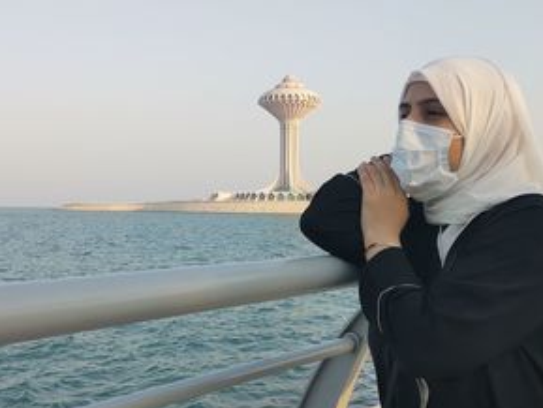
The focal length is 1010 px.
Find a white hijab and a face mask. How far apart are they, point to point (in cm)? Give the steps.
White hijab: pixel (483, 143), depth ~ 172.1 cm
Face mask: pixel (423, 160), depth ~ 173.5 cm
Gap across the image ~ 10.4 cm
Depth gap = 173.5 - 172.1 = 1.4 cm
Distance = sqrt(gap across the image**2 + depth gap**2) = sqrt(10.4**2 + 1.4**2) = 10.5 cm
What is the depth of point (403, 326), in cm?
162.4
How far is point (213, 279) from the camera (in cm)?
161.4
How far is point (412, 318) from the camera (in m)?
1.61
